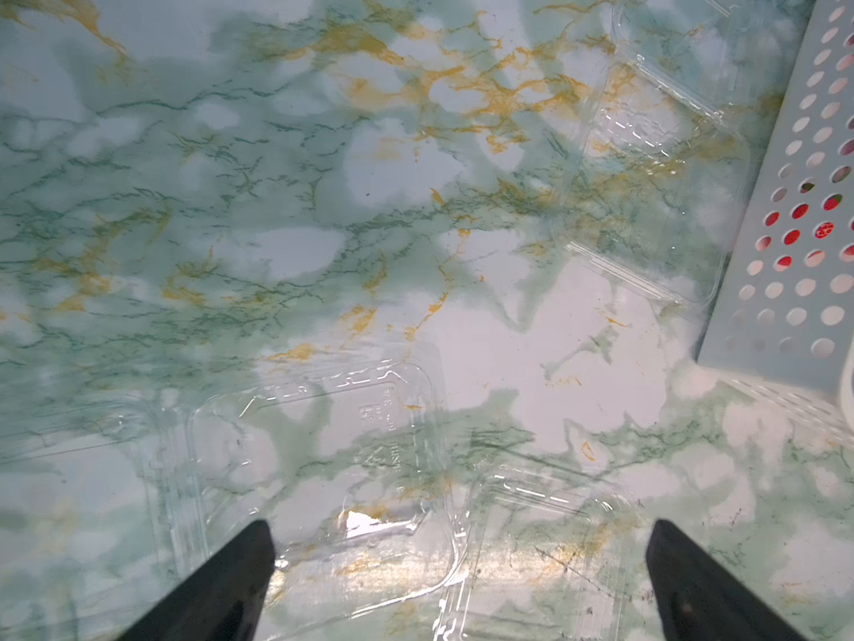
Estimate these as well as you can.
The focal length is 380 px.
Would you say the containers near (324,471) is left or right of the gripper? Left
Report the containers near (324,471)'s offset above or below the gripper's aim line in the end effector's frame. Down 2.3in
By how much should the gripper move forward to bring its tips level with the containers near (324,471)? 3.0in
